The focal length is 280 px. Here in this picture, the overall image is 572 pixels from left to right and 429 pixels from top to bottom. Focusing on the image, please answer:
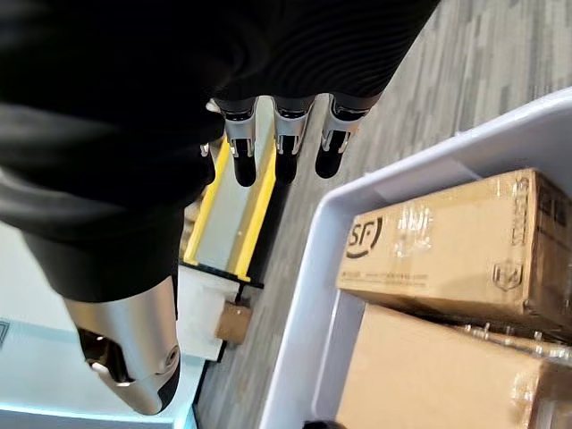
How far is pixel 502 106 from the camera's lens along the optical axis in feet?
2.413

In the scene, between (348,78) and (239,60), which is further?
(348,78)

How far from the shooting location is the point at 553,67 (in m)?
0.646

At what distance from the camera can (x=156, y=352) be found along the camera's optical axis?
0.261ft

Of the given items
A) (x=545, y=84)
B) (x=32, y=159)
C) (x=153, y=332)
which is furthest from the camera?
(x=545, y=84)

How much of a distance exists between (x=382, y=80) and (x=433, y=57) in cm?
116.1

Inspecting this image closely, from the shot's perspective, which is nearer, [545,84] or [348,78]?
[348,78]

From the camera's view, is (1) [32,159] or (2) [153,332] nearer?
(1) [32,159]

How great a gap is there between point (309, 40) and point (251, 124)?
0.085 m

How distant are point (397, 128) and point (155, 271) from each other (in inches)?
45.70

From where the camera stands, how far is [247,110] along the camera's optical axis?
0.445ft

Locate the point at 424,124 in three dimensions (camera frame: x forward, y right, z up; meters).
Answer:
(0.940, 0.504, 0.342)

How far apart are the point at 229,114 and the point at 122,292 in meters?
0.097

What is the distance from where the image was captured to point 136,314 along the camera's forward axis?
2.72 inches

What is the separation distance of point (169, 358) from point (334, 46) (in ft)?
0.325

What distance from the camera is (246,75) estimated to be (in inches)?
2.86

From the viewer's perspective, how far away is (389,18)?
2.76 inches

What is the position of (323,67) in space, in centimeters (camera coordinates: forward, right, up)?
(8.2, 1.5, 4.6)

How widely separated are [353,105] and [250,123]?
57mm

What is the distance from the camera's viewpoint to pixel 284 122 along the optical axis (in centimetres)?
15.1

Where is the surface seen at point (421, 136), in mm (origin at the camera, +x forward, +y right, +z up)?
(939, 495, 303)

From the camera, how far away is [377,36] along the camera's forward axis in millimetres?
74

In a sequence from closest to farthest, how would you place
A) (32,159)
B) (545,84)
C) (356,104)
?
(32,159)
(356,104)
(545,84)
